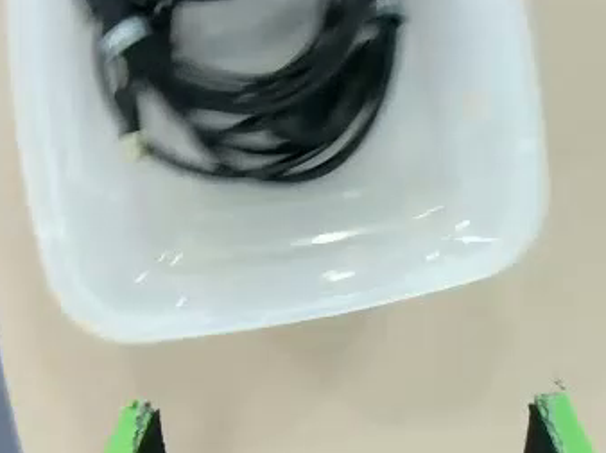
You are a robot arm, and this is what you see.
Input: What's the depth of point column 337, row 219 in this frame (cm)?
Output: 37 cm.
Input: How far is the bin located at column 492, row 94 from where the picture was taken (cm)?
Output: 27 cm.
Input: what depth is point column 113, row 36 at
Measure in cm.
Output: 28 cm.
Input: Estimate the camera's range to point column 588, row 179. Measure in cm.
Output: 37 cm.
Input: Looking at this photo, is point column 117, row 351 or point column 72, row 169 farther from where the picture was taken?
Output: Point column 117, row 351.
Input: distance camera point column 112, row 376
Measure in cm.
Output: 37 cm.
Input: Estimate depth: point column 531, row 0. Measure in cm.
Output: 37 cm.
